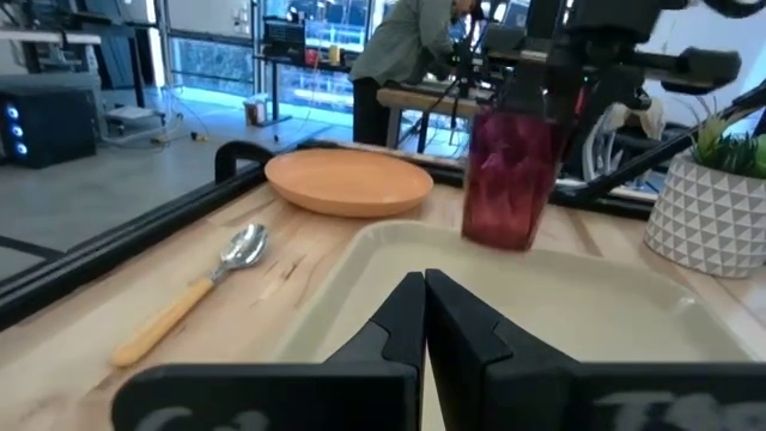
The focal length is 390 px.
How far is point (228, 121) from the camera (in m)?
4.42
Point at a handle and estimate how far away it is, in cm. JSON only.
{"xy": [128, 353], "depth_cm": 26.2}
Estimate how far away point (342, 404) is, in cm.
3.6
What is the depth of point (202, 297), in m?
0.33
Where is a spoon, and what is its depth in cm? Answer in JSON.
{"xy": [243, 252], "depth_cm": 38.2}
